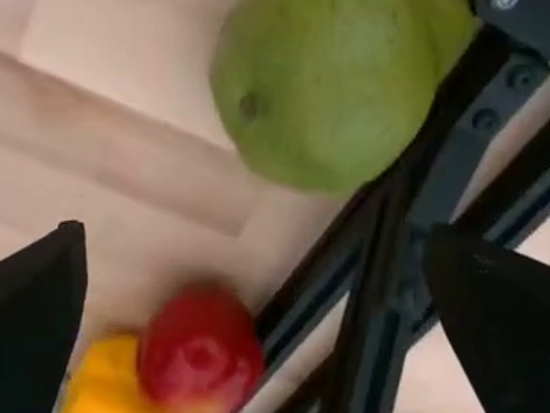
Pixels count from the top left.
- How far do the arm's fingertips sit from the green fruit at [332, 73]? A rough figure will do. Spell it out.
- seventy-three millimetres
